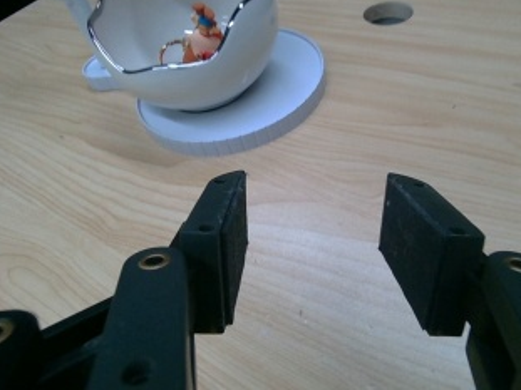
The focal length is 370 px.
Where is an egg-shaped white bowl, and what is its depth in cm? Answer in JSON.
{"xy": [139, 17], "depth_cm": 30.0}
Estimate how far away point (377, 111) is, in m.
0.28
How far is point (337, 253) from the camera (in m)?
0.21
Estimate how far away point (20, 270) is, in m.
0.24
